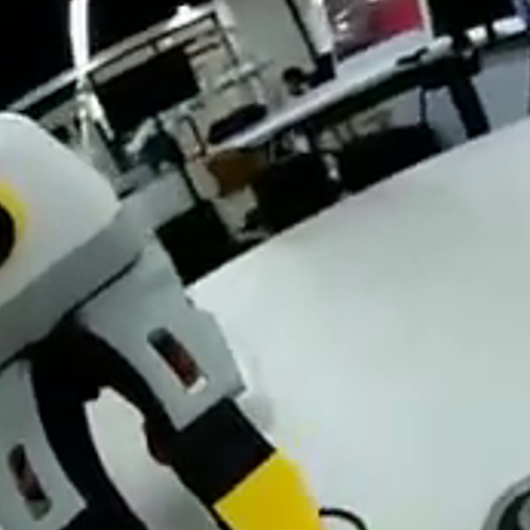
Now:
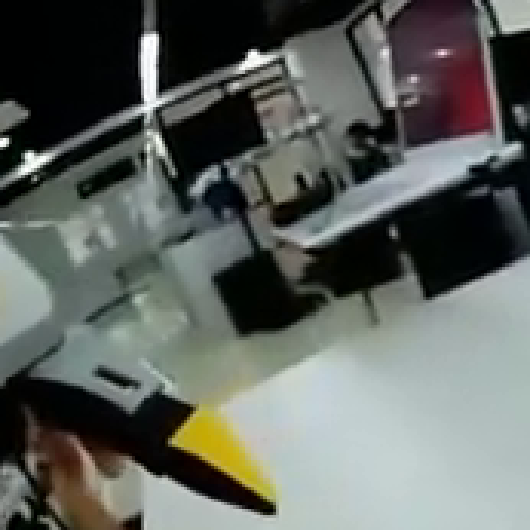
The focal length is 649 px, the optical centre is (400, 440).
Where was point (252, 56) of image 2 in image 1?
[183, 12]
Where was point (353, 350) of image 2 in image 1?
[292, 238]
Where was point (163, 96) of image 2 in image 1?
[95, 59]
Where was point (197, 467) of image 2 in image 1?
moved
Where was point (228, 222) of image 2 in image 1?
[166, 175]
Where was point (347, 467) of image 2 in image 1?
[287, 323]
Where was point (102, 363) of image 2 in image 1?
moved
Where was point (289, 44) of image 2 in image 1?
out of view
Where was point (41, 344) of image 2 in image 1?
moved
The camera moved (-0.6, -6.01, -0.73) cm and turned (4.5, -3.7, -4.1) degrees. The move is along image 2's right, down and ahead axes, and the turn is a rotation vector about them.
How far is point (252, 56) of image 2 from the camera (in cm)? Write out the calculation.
Match in image 1: (183, 12)
Lens distortion: too large to triangulate
Estimated depth ~ 400.2 cm
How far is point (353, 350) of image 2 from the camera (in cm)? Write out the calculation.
Match in image 1: (292, 238)
Lens distortion: too large to triangulate
Estimated depth ~ 57.9 cm
